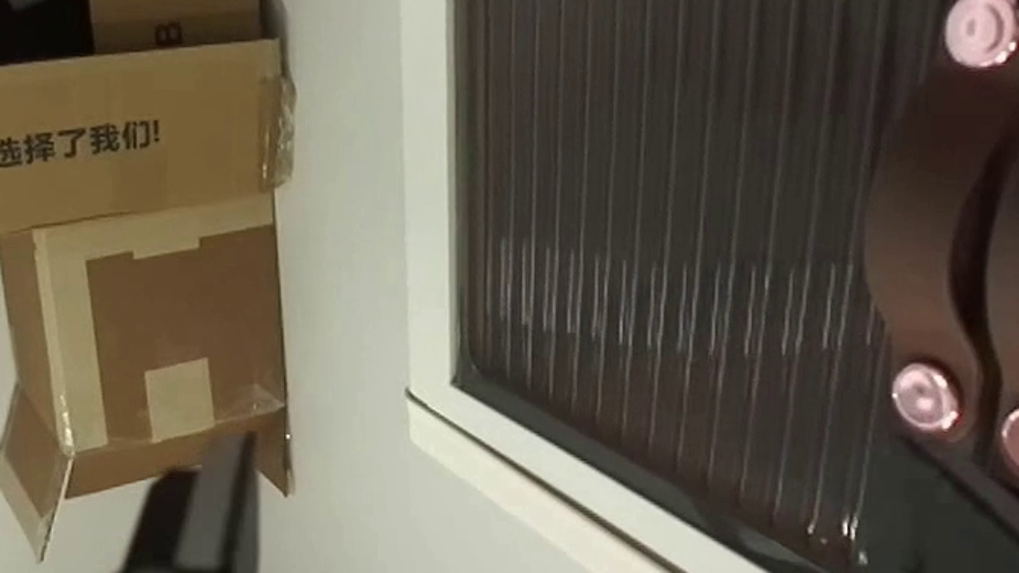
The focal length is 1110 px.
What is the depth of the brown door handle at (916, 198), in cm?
21.3
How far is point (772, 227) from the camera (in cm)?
28.3
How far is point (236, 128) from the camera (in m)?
1.305
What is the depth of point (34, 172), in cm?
117.5
